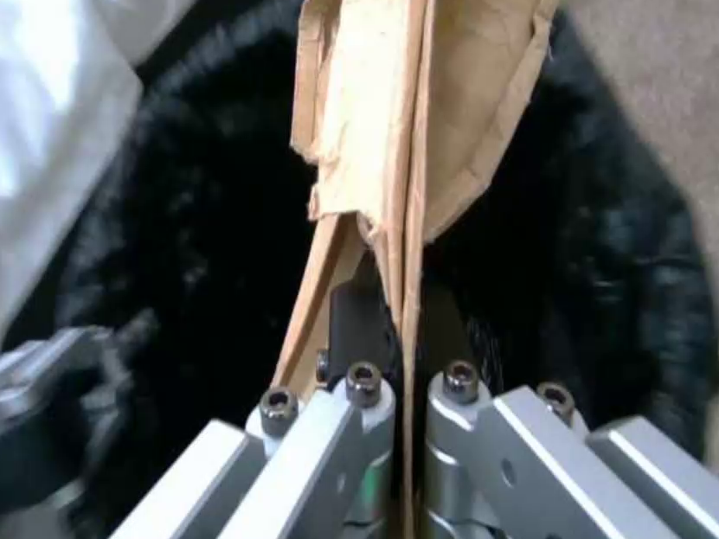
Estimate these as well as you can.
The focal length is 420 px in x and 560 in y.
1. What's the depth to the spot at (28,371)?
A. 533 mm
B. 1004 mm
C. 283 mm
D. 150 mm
D
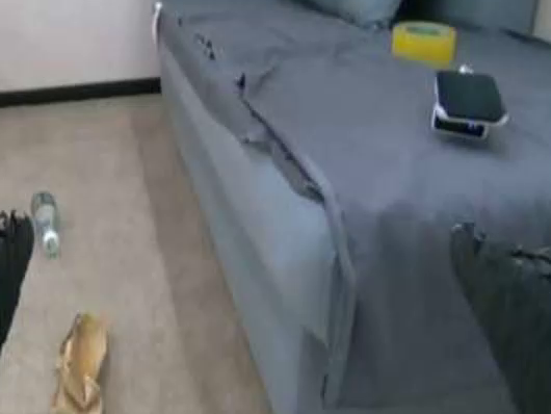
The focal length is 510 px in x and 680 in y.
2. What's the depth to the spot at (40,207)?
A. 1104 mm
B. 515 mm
A
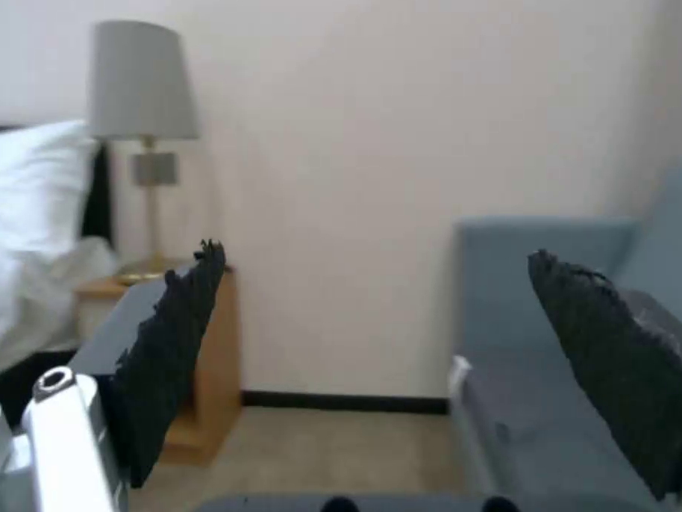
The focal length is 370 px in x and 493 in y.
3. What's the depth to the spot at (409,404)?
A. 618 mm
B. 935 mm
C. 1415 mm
C
